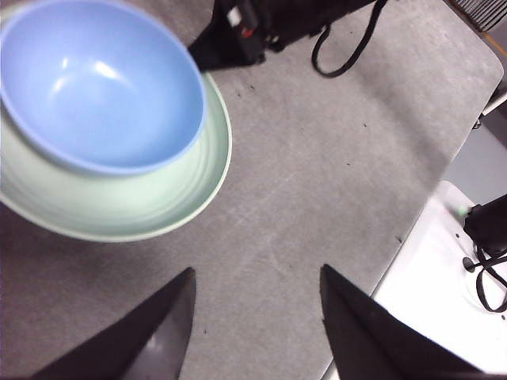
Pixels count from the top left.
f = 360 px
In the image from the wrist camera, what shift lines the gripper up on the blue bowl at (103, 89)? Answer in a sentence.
The move is 12.7 cm left and 4.6 cm up.
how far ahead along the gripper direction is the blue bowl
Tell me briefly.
About 19.7 cm.
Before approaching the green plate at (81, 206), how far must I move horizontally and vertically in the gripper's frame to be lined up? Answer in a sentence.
The sideways and vertical offset from the gripper's axis to the green plate at (81, 206) is 13.1 cm left and 3.3 cm down.
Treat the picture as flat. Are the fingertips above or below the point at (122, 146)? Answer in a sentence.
The fingertips appear below the point at (122, 146) in the picture.
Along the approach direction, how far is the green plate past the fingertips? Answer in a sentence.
It's 13.9 cm.
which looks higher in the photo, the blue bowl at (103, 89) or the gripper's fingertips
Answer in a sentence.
The blue bowl at (103, 89) is higher in the photo.
